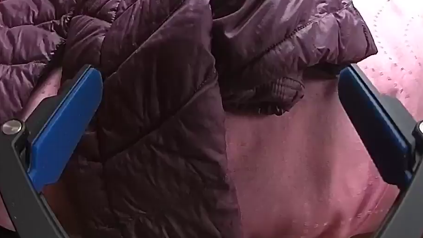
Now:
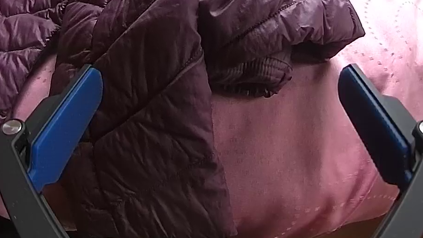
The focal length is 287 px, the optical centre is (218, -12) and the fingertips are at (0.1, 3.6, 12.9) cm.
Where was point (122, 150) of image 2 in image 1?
[134, 172]
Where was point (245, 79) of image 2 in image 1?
[258, 99]
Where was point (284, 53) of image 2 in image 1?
[297, 72]
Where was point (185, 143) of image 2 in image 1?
[199, 165]
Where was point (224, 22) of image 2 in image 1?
[239, 44]
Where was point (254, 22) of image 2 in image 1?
[270, 44]
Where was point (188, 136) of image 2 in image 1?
[202, 158]
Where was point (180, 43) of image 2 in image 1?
[194, 65]
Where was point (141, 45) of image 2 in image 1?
[153, 66]
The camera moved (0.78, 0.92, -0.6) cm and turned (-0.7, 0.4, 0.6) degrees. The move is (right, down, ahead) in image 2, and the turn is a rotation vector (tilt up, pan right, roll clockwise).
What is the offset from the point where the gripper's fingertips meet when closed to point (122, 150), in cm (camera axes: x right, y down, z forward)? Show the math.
Match in image 1: (134, 172)
Lens distortion: too large to triangulate
Depth by eye ≈ 14.5 cm
Right of the camera ≈ -5.8 cm
Down from the camera ≈ 9.7 cm
Offset = (right, down, depth) - fingertips = (-5.8, 9.7, 14.5) - (0.1, 3.6, 12.9) = (-5.9, 6.1, 1.6) cm
Between the fingers? no
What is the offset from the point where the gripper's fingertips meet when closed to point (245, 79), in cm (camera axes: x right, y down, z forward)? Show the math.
Match in image 1: (258, 99)
Lens distortion: too large to triangulate
Depth by eye ≈ 18.4 cm
Right of the camera ≈ 1.8 cm
Down from the camera ≈ 6.1 cm
Offset = (right, down, depth) - fingertips = (1.8, 6.1, 18.4) - (0.1, 3.6, 12.9) = (1.7, 2.5, 5.5) cm
Between the fingers? no
